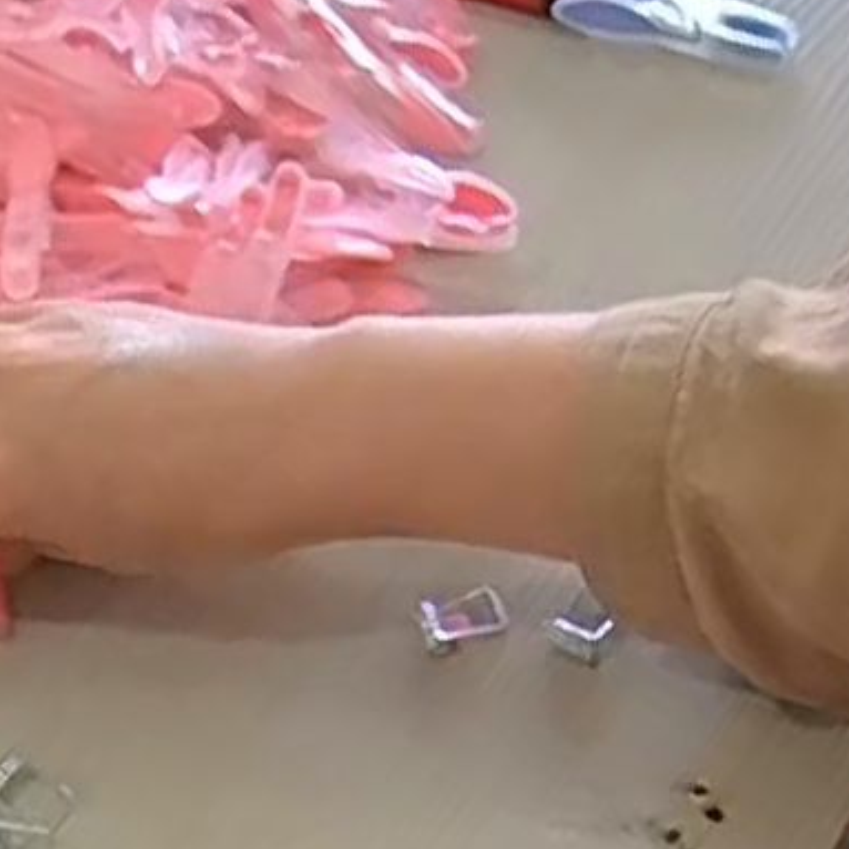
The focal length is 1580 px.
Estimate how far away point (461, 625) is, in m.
0.410
